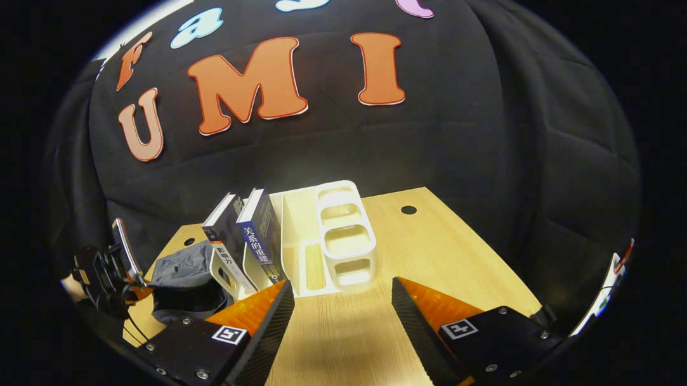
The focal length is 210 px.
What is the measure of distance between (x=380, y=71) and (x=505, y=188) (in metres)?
0.82

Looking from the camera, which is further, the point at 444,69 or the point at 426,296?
the point at 444,69

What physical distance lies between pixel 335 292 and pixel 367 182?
1.422 feet

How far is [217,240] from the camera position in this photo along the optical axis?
310 millimetres

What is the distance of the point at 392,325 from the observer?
30.0 cm

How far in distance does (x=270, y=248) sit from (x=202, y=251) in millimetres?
328

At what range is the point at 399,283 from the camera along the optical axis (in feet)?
0.42

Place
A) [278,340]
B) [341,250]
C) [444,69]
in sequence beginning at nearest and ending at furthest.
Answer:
[278,340], [341,250], [444,69]

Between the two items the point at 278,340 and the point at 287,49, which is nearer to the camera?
the point at 278,340

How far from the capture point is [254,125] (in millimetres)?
531

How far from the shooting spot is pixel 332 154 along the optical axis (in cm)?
62.8

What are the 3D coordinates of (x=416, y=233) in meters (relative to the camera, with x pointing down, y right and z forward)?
(0.131, 0.211, 0.547)

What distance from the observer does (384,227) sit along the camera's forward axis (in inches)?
23.56

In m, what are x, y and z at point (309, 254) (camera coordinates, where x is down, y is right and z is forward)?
(0.192, -0.092, 0.529)

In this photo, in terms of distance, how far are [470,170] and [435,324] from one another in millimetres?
814

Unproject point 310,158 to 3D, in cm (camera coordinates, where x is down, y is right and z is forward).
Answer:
(-12.5, -10.3, 62.4)

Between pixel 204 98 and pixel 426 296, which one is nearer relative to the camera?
pixel 426 296

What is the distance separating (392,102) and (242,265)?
63.4cm

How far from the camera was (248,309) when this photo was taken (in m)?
0.09

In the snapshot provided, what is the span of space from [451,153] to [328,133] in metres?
0.45

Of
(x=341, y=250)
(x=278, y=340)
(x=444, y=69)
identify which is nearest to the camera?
(x=278, y=340)

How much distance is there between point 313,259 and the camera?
508 millimetres

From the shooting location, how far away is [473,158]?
681 mm
